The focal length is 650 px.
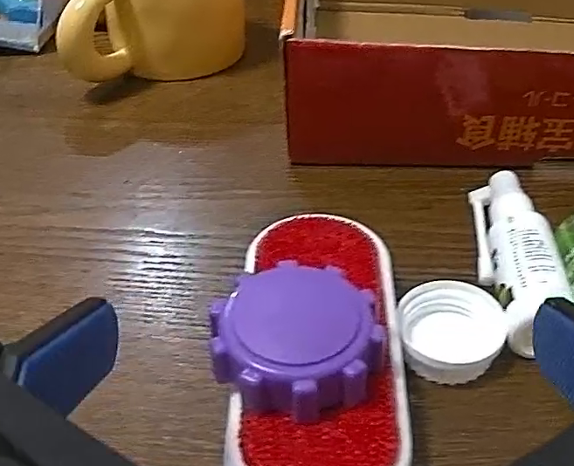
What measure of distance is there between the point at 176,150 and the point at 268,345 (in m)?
0.190

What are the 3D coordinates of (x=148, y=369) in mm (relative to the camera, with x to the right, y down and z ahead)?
(-52, 52, 239)

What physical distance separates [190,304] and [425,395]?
10.1 cm

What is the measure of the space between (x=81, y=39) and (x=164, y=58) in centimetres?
5.9

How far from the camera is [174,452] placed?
0.695ft

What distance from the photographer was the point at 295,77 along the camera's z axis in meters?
0.303

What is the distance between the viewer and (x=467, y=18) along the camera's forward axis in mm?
498

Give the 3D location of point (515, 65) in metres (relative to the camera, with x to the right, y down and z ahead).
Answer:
(0.108, -0.078, 0.289)

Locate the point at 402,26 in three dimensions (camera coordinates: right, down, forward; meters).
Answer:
(0.088, -0.158, 0.480)

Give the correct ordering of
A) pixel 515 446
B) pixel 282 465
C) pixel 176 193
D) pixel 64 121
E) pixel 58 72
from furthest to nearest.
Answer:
pixel 58 72
pixel 64 121
pixel 176 193
pixel 515 446
pixel 282 465

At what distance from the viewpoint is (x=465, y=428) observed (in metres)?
0.215

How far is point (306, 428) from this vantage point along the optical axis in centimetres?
18.5

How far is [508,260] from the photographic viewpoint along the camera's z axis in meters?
0.247

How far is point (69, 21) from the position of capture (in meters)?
0.357

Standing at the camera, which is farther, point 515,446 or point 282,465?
point 515,446

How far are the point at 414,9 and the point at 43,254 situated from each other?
14.08 inches

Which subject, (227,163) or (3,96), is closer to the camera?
(227,163)

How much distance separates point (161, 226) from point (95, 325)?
17.2cm

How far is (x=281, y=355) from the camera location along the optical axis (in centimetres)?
18.5

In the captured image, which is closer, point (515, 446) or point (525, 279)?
point (515, 446)

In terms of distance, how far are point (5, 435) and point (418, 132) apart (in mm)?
276

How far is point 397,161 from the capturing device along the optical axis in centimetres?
33.4

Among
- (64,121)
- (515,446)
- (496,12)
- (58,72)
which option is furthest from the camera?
(496,12)
